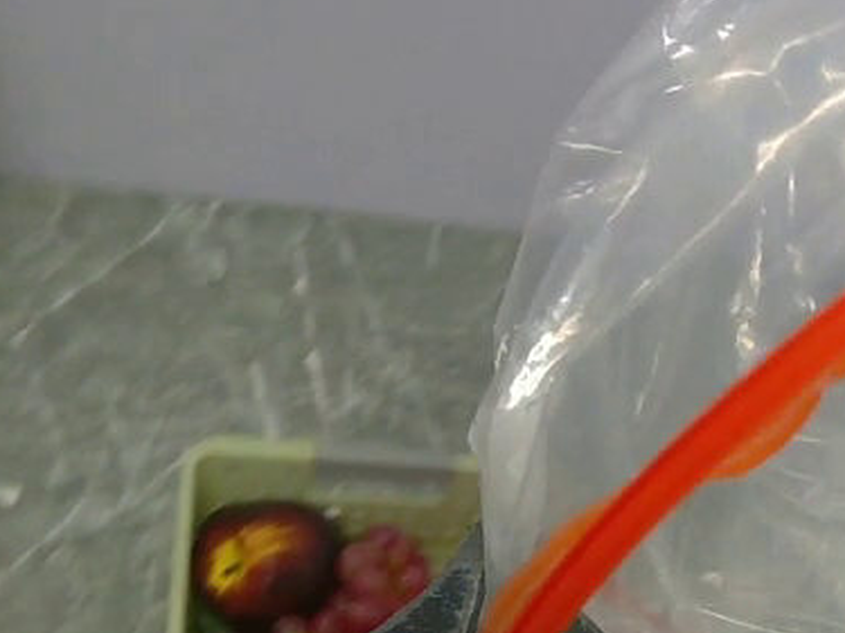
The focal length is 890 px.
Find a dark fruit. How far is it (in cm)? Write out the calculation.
Position in the image: (262, 562)
Opposite edges: (265, 501), (265, 627)
Apparent size = 627 - 501 = 126 px
Real size ≈ 6.3 cm
Depth = focal length * real size / apparent size = 890 * 6.3 / 126 = 44.5 cm
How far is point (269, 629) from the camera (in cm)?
43.4
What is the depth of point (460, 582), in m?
0.115
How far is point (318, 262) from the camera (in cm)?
67.3
